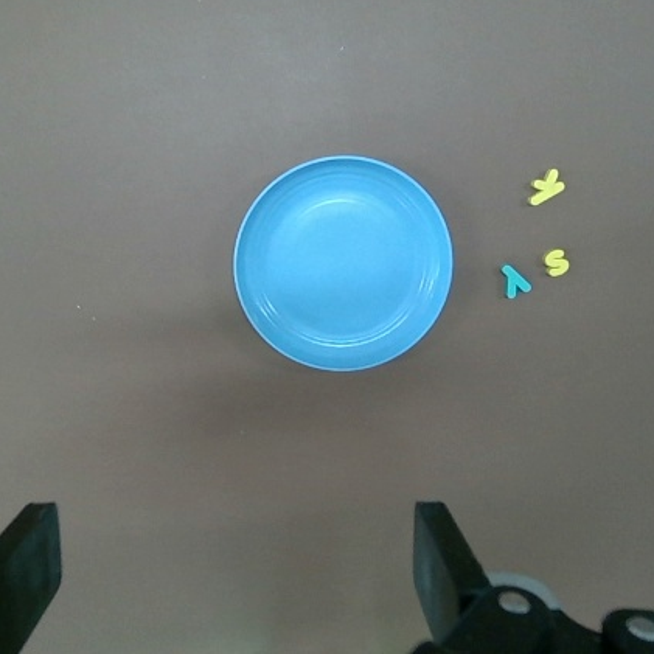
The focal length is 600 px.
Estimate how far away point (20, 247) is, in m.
0.57
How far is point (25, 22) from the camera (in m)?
0.53
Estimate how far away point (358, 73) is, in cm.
53.5
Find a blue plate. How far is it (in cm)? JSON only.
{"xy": [342, 253], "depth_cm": 56.1}
